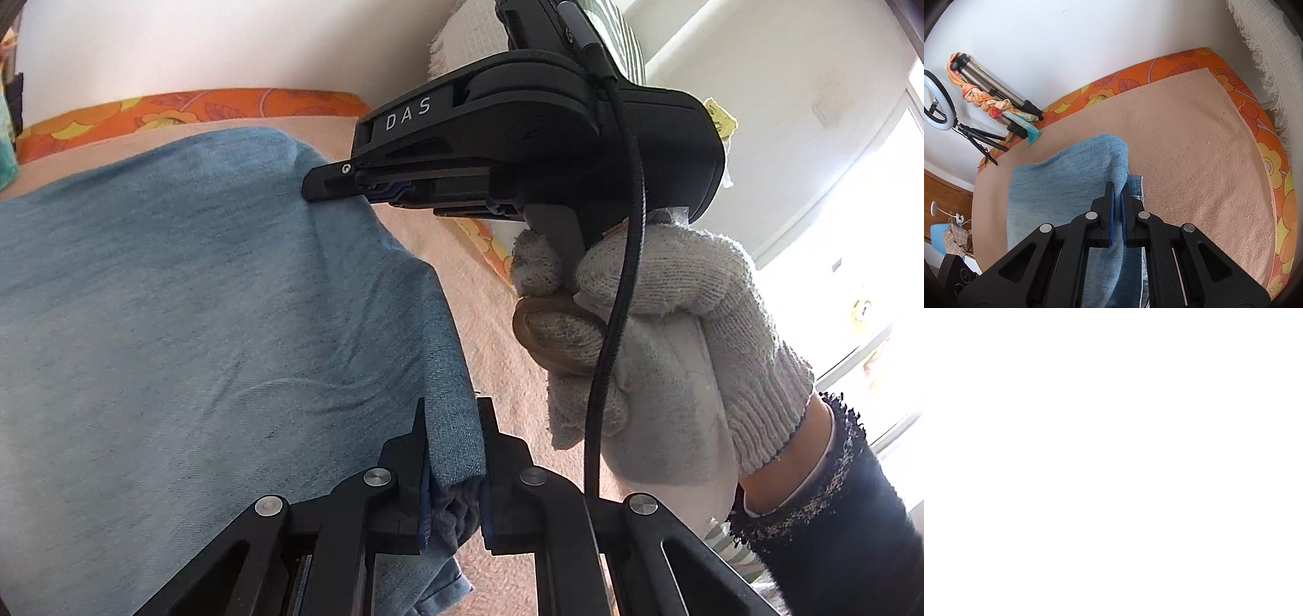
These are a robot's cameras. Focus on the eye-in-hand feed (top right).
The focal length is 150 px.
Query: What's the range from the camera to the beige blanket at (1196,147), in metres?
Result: 0.160 m
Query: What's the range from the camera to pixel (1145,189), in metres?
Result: 0.166 m
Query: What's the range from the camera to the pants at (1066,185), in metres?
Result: 0.149 m
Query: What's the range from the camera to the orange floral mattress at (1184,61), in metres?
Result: 0.228 m
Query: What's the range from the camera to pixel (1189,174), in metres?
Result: 0.151 m
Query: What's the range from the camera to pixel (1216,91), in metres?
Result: 0.172 m
